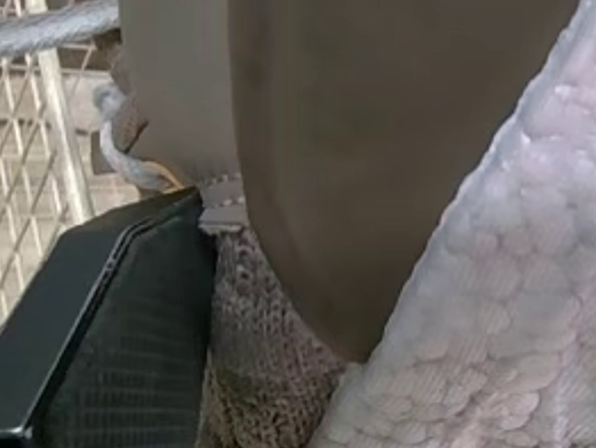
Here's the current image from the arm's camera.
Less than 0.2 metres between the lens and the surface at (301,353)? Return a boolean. true
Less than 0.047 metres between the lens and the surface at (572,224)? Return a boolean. false
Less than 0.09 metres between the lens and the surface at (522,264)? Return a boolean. true
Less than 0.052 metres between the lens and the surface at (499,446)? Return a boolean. false
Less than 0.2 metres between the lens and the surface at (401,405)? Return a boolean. true
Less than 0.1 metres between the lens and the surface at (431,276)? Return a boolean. true
